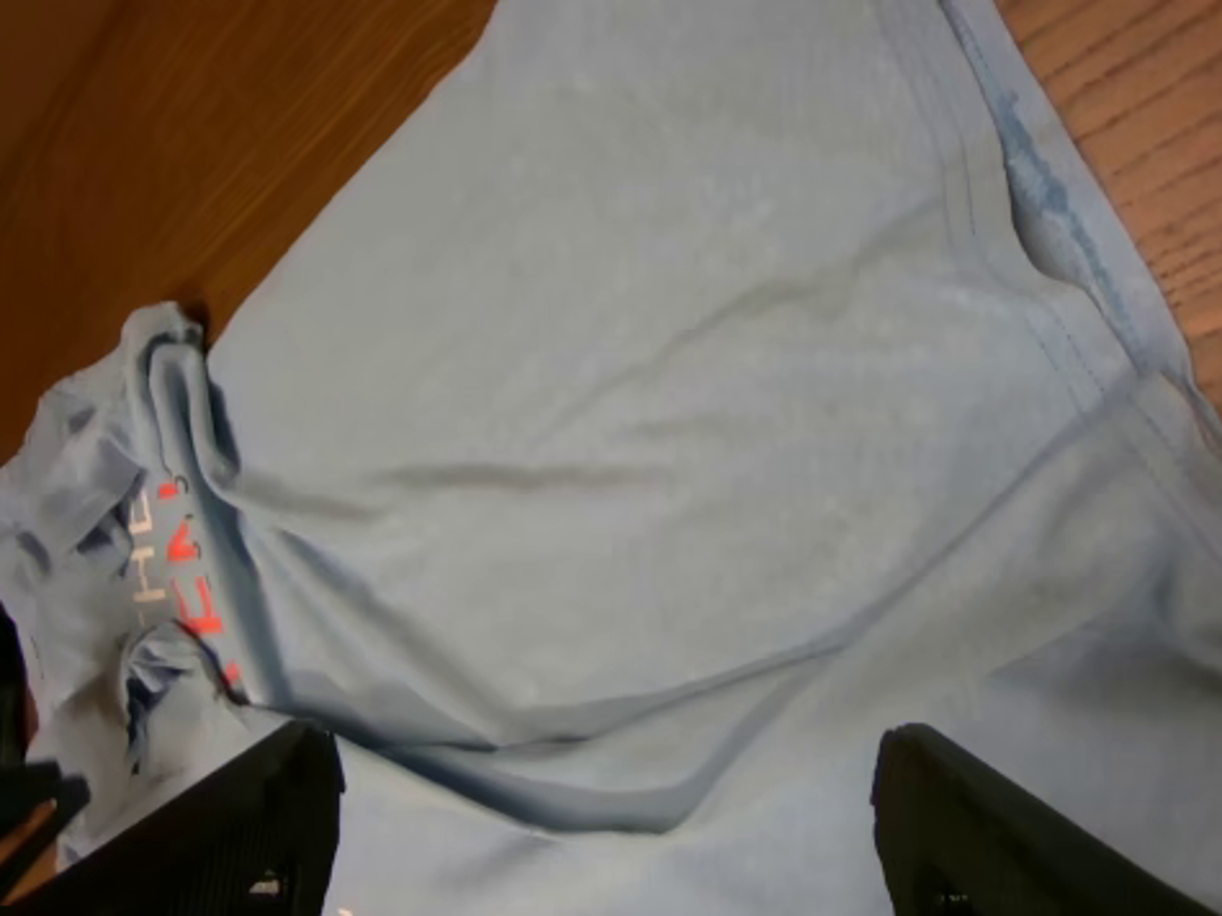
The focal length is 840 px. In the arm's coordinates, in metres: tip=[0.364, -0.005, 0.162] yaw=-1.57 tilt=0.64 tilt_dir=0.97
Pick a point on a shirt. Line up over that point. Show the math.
Shirt: at (688, 410)
Spot straight below the gripper: (917, 541)
Error right in the image ≈ -0.075 m
Error up in the image ≈ 0.035 m
Image right, in the arm's axes = (cos(yaw), sin(yaw)) = (cos(-1.57), sin(-1.57)) = (0.001, -1.000)
Image up, in the arm's axes = (-sin(yaw), cos(yaw)) = (1.000, 0.001)
Move = error right × image right + error up × image up = -0.075 × (0.001, -1.000) + 0.035 × (1.000, 0.001) = (0.035, 0.075) m
New position = tip + move = (0.364, -0.005) + (0.035, 0.075) = (0.399, 0.070) m
Length of the move = √(0.035² + 0.075²) = 0.083 m
Lined up already (within 0.02 m)? 0.083 ≥ 0.02, so no
